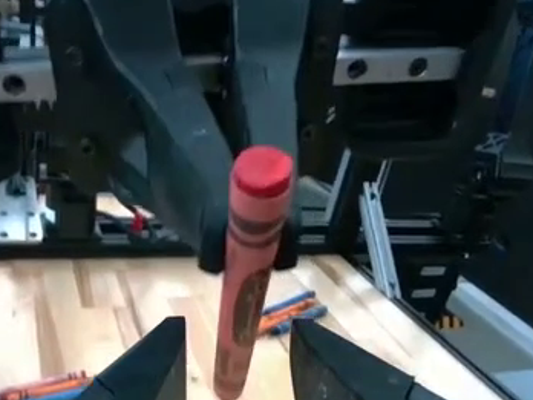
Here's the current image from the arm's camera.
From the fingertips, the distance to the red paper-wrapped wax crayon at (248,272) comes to 2.8cm.
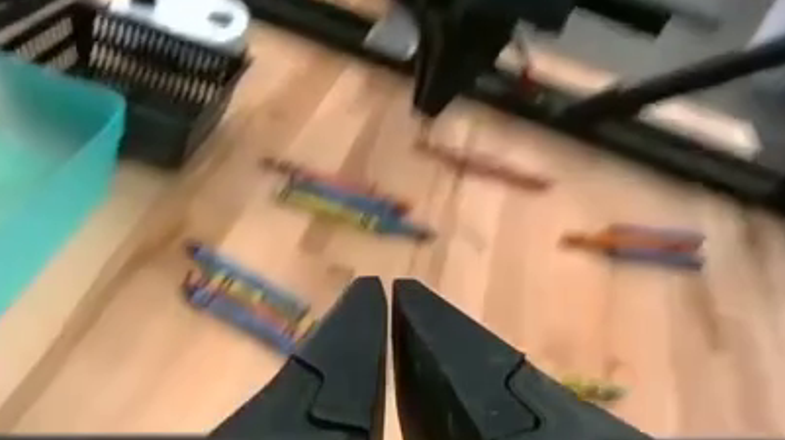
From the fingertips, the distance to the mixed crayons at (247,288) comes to 28.6cm.
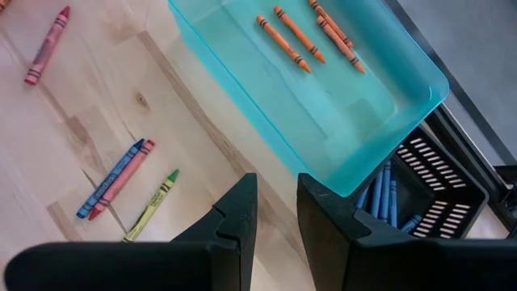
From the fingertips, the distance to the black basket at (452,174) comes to 26.6cm.
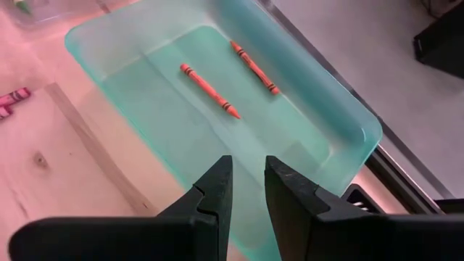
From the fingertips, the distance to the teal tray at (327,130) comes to 21.3cm.
